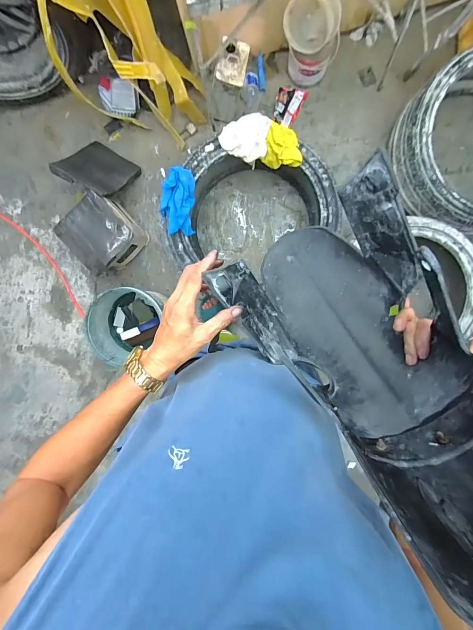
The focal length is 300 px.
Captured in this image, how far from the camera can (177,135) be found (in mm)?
1317

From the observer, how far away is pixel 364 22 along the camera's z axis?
1188 millimetres

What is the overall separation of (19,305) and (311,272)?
1.478m

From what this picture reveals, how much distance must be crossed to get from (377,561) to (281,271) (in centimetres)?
43.6

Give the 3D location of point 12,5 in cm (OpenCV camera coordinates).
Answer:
(-78.4, -108.8, 105.7)

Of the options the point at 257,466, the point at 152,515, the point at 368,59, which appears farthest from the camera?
the point at 368,59

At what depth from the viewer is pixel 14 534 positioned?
0.253 m

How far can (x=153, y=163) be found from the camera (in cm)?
136.0

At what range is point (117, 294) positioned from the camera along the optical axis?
1.199m

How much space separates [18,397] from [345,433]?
171.0 centimetres

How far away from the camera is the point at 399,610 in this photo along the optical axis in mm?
213

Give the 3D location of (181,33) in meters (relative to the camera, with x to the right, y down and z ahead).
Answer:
(-0.216, -1.096, 1.170)

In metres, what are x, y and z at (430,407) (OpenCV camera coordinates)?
(0.220, 0.105, 0.341)

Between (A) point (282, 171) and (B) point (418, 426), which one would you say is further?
(A) point (282, 171)

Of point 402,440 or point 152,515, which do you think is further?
point 402,440

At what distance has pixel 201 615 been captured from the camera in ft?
0.571

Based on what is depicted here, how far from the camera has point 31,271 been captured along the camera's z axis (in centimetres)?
143.8

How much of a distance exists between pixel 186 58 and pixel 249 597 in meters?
1.637

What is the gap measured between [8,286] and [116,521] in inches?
64.06

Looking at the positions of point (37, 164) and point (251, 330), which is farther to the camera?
point (37, 164)

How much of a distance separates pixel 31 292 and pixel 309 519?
161.5 cm

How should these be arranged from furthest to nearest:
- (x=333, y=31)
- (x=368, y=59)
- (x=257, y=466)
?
(x=368, y=59) → (x=333, y=31) → (x=257, y=466)

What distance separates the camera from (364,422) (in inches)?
14.35
